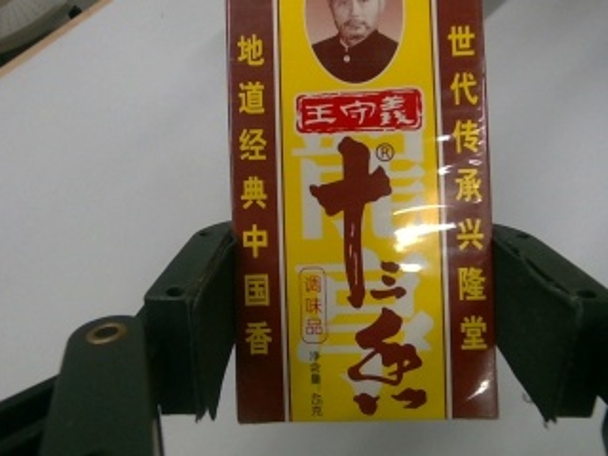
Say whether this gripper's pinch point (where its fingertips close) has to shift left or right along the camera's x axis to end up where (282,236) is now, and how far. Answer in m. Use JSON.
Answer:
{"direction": "left", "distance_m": 0.017}

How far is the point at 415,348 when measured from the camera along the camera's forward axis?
81 millimetres

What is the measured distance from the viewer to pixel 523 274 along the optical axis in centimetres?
7.3

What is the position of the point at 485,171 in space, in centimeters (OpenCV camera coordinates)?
(3.6, -1.1, 8.1)

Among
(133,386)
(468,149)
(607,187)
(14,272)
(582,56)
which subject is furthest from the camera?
(14,272)

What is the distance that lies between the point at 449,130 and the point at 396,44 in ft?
0.067

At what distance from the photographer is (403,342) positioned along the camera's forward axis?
0.081 meters

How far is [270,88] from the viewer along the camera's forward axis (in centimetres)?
8.4

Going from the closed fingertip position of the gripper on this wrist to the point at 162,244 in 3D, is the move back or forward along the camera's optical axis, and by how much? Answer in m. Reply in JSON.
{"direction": "forward", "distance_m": 0.092}

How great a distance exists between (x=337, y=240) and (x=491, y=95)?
159 millimetres

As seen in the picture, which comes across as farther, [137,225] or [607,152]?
[137,225]

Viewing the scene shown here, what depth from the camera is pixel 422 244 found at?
0.081 meters

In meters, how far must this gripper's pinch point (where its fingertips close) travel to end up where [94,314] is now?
0.142

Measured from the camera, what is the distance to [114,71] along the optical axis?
28.9 cm

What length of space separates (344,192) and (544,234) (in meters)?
0.116

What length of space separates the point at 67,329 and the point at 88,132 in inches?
5.14

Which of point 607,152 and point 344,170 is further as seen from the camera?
point 607,152

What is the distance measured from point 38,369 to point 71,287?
39mm

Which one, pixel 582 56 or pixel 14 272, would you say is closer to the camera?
pixel 582 56

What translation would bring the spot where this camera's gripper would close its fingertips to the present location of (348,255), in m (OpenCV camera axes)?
(-0.004, -0.002, -0.031)

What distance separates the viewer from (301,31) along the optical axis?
0.084 meters

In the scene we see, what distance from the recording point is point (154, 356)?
2.60 inches

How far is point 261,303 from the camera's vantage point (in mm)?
84

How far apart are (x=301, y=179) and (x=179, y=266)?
0.095 ft

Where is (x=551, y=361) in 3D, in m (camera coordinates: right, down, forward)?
(0.041, 0.022, 0.066)

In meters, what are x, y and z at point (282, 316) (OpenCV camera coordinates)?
(-0.004, 0.018, 0.083)

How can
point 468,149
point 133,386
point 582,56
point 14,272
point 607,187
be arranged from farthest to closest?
point 14,272, point 582,56, point 607,187, point 468,149, point 133,386
